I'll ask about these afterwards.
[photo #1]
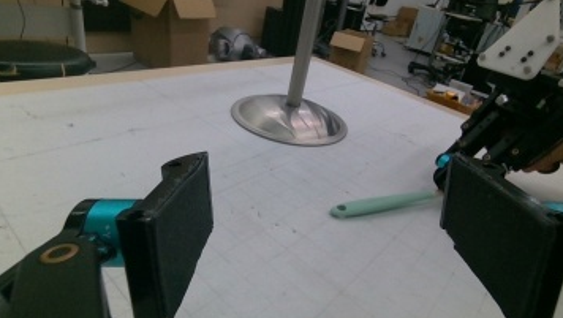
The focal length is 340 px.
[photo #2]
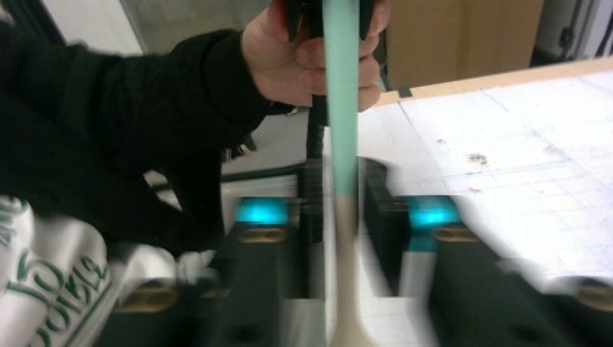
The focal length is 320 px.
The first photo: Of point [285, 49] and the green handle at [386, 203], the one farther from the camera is point [285, 49].
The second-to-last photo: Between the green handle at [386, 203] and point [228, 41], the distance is 2.4 m.
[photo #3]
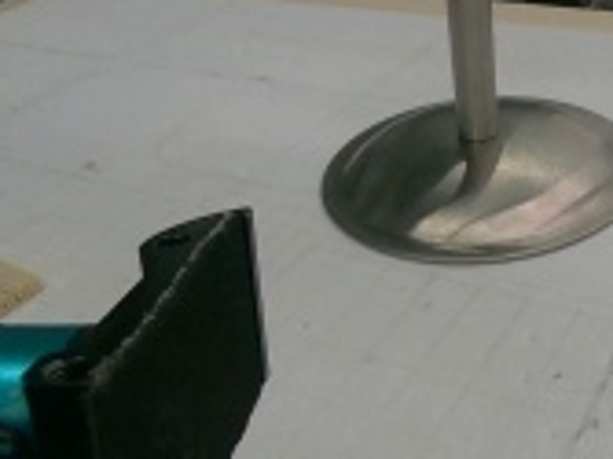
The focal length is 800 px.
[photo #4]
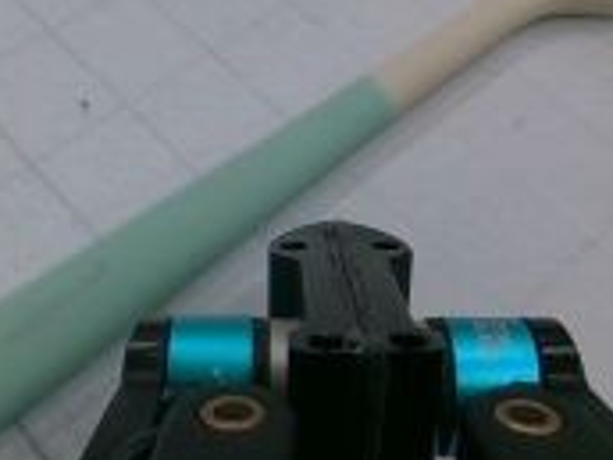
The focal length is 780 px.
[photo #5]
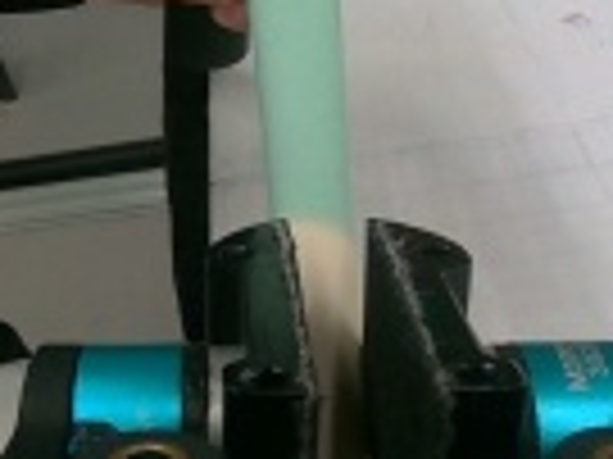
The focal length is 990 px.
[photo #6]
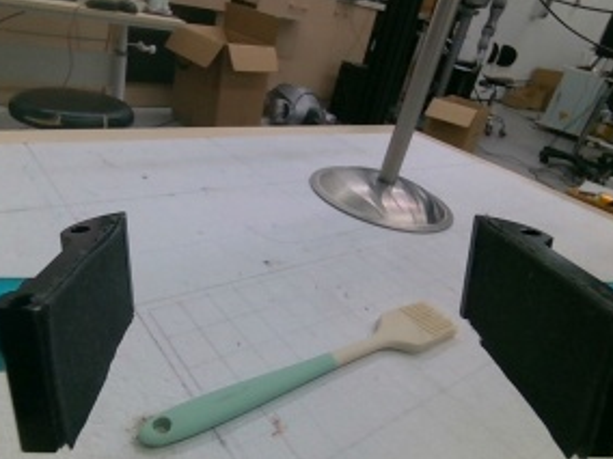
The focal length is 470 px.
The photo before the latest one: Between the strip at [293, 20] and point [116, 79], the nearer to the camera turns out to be the strip at [293, 20].
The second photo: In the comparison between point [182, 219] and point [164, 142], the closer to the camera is point [164, 142].
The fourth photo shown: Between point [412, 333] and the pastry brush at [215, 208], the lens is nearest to point [412, 333].
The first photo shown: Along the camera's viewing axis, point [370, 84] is 0.7 m out.
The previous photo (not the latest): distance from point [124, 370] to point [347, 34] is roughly 0.3 m
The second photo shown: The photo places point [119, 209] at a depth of 0.3 m.
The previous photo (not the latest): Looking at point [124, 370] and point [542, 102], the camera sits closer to point [124, 370].
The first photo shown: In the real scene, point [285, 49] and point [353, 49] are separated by 1.5 m, point to point.
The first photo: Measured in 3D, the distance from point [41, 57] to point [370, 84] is 1.0 m.
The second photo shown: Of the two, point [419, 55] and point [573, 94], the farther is point [419, 55].
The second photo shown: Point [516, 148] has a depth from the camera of 0.3 m.
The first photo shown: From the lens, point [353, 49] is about 2.9 m away.
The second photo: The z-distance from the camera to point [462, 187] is 0.3 m.
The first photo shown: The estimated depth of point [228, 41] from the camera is 2.5 m.
